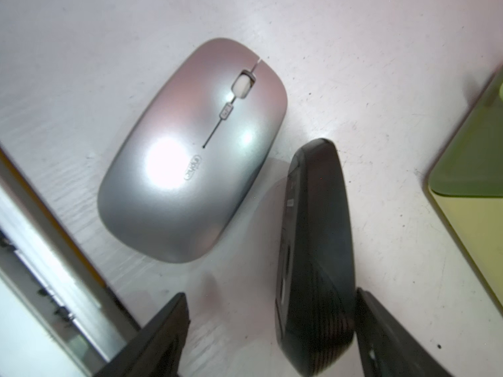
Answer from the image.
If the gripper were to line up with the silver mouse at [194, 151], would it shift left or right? Left.
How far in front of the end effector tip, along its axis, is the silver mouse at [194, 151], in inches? About 1.1 in.
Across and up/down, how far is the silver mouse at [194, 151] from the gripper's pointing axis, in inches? Left 1.4 in / up 2.1 in.
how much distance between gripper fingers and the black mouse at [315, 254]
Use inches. About 1.3 in.
